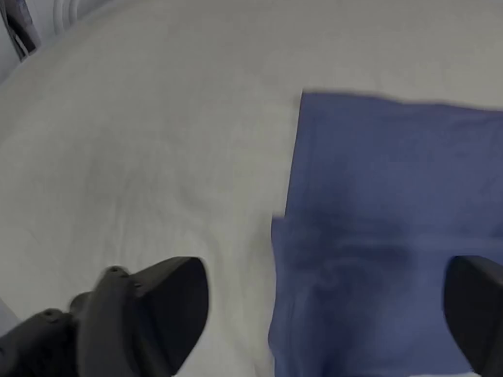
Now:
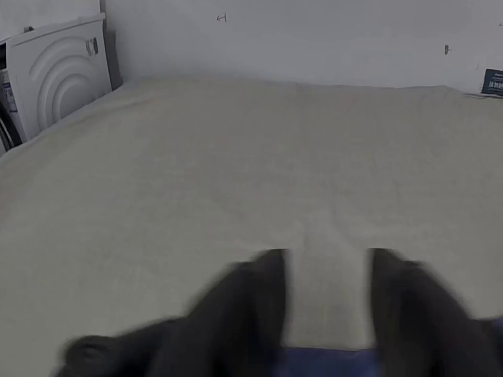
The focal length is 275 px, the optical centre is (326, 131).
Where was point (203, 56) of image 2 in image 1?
out of view
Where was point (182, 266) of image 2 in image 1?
[206, 134]
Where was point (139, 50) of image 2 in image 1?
out of view
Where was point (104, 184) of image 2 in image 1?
[123, 65]
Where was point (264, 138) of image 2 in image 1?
[298, 13]
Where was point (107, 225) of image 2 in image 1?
[125, 102]
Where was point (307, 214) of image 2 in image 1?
[348, 82]
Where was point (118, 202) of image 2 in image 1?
[137, 79]
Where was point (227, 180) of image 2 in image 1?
[259, 49]
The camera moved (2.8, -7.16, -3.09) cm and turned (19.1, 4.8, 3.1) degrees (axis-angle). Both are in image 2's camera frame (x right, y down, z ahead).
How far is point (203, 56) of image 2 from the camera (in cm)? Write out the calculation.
In image 1: out of view, so can't triangulate
Depth by eye ≈ 113.8 cm
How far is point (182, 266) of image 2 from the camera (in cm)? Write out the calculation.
In image 1: (206, 134)
Lens distortion: too large to triangulate
Depth by eye ≈ 31.4 cm
